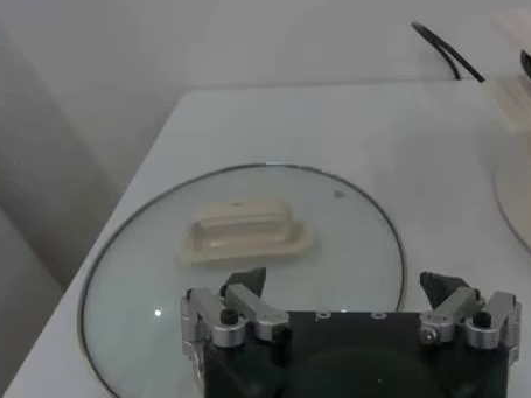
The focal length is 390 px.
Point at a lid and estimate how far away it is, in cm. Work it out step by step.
Location: (343, 274)
Edge pixels: (80, 338), (378, 207)
Size in the image = √((378 - 80)² + (338 - 207)²) = 326 px
Physical size ≈ 27.8 cm
Depth = focal length · physical size / size in the image = 390 · 27.8 / 326 = 33.3 cm
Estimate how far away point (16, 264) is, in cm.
59.9
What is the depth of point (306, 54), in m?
0.59
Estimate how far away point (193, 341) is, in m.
0.17
